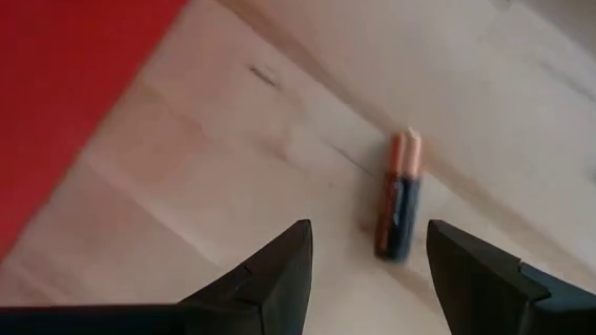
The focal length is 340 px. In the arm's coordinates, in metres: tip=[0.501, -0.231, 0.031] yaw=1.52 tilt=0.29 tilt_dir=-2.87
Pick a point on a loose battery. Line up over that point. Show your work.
Loose battery: at (397, 196)
Spot straight below the gripper: (378, 221)
Error right in the image ≈ 0.007 m
Error up in the image ≈ 0.010 m
Image right, in the arm's axes = (cos(yaw), sin(yaw)) = (cos(1.52), sin(1.52)) = (0.051, 0.999)
Image up, in the arm's axes = (-sin(yaw), cos(yaw)) = (-0.999, 0.051)
Move = error right * image right + error up * image up = 0.007 * (0.051, 0.999) + 0.010 * (-0.999, 0.051) = (-0.010, 0.008) m
Goal = tip + move = (0.501, -0.231) + (-0.010, 0.008) = (0.491, -0.223) m
Length of the move = sqrt((-0.010)^2 + 0.008^2) = 0.013 m
Lined up to begin with (within 0.02 m)? 0.013 < 0.02, so yes
